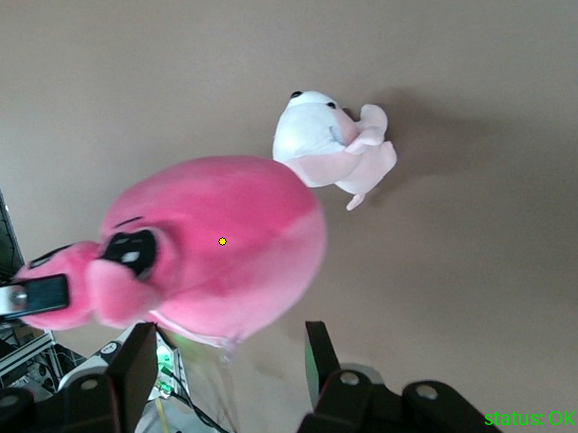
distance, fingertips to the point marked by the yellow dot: 39 mm
